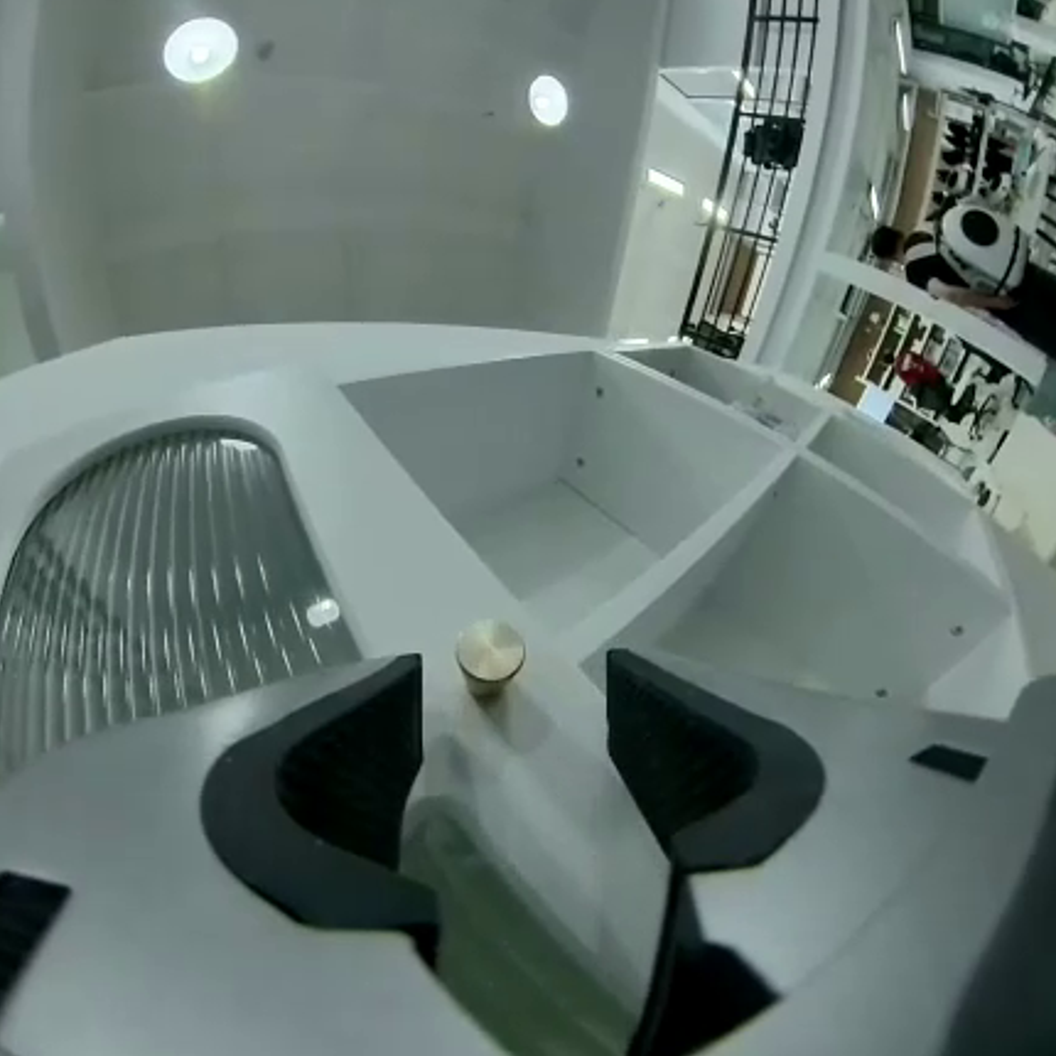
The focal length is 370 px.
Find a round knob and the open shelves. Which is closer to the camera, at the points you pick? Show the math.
Round knob: pixel (487, 659), depth ~ 9.1 cm
Open shelves: pixel (558, 480), depth ~ 69.6 cm
Comparison: 9.1 < 69.6
Closer: round knob
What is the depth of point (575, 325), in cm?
582.5
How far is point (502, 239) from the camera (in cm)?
478.4
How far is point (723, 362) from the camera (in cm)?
68.7
